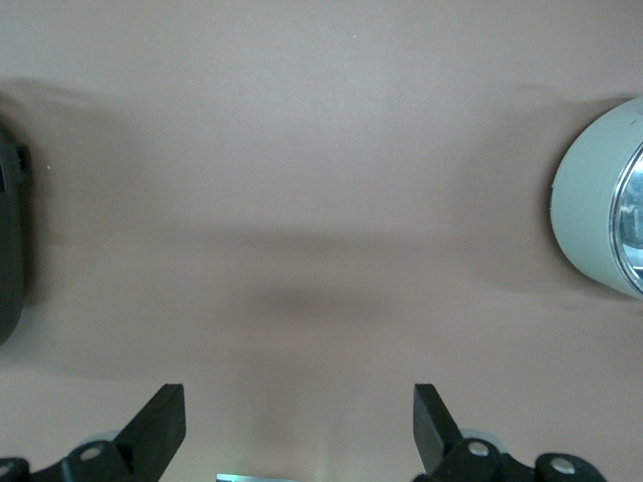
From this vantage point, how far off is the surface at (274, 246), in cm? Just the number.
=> 54.4
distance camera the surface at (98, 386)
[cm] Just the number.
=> 60.1
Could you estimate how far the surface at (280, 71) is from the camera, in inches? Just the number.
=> 19.2
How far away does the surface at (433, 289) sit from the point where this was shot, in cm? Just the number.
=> 55.7
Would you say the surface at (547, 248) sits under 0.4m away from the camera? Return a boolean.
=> False
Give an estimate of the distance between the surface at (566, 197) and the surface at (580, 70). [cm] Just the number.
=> 16.4
